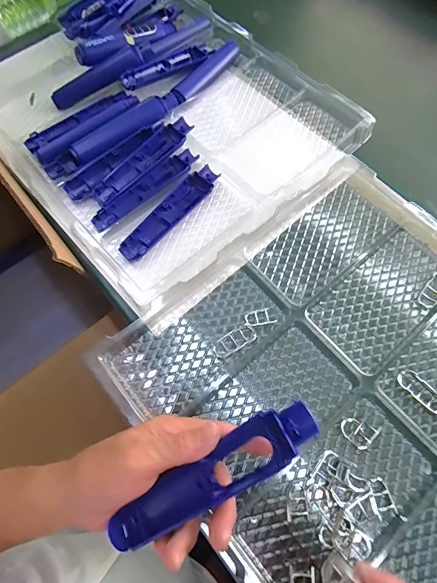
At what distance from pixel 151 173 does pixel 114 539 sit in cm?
41.7

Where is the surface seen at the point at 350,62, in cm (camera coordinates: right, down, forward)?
(27.9, -48.5, 76.5)

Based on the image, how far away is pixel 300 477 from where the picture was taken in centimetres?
36.1

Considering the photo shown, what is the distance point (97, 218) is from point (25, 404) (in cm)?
30.4

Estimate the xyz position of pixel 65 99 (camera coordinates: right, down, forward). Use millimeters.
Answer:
(-238, -298, 561)

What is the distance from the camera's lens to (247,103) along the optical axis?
1.854 feet

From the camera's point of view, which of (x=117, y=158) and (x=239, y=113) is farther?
(x=239, y=113)

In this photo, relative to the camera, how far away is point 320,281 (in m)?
0.45

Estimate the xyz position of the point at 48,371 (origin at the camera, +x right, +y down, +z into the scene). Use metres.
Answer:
(-0.258, 0.121, 0.549)

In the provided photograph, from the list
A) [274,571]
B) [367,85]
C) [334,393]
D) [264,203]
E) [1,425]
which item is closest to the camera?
[274,571]

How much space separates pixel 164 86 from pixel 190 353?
0.43m

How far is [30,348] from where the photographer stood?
2.584 feet

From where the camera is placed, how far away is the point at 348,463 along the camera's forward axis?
0.37 m

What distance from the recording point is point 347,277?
1.468 ft

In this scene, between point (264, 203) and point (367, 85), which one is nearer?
point (264, 203)

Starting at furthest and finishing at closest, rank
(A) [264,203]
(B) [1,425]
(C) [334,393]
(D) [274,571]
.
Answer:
(B) [1,425], (A) [264,203], (C) [334,393], (D) [274,571]

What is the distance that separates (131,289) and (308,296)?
21.1cm

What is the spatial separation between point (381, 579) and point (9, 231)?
82.2cm

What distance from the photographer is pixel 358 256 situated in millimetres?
456

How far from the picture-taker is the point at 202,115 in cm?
55.0

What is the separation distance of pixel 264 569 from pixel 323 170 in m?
0.46

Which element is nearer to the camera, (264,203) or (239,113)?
(264,203)

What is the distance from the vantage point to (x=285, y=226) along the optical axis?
0.48 metres
